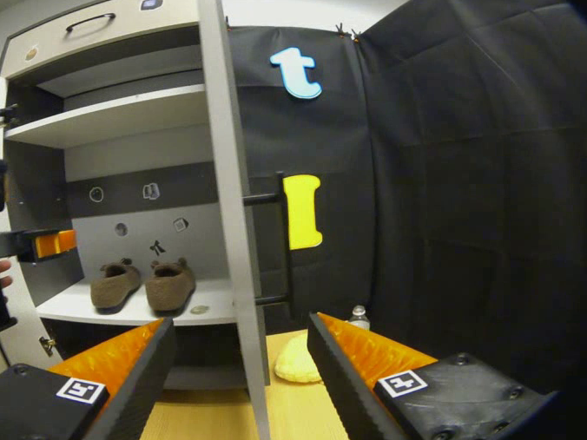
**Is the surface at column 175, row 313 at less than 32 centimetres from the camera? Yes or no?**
No.

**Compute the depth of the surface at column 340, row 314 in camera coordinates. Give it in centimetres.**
121.1 centimetres.

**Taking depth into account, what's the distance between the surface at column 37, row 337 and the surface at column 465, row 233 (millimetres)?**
1185 millimetres.

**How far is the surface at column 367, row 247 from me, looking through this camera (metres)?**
1.193 metres.

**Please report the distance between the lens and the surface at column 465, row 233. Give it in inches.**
30.7 inches.

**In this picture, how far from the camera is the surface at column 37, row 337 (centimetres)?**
35.1 centimetres.

